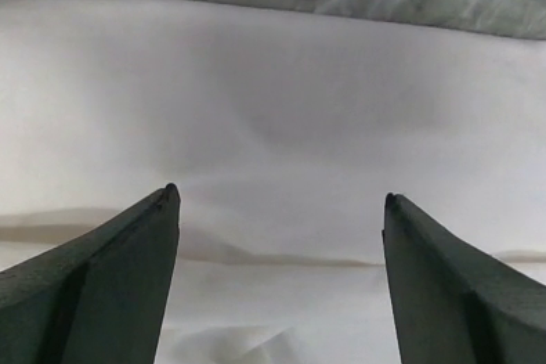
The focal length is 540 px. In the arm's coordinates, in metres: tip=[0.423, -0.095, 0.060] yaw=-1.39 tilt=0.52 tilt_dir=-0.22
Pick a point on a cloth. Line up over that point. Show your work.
Cloth: pixel (278, 122)
Where the gripper would land: (258, 141)
Gap right in the picture ~ 0.006 m
Gap up in the picture ~ 0.007 m
Picture right, in the arm's axes = (cos(yaw), sin(yaw)) = (cos(-1.39), sin(-1.39)) = (0.180, -0.984)
Picture up, in the arm's axes = (-sin(yaw), cos(yaw)) = (0.984, 0.180)
Move = gap right * picture right + gap up * picture up = 0.006 * (0.180, -0.984) + 0.007 * (0.984, 0.180) = (0.008, -0.005) m
Goal = tip + move = (0.423, -0.095) + (0.008, -0.005) = (0.431, -0.100) m
Length of the move = sqrt(0.008**2 + (-0.005)**2) = 0.009 m
Lined up before moving (within 0.02 m)? 0.009 < 0.02, so yes
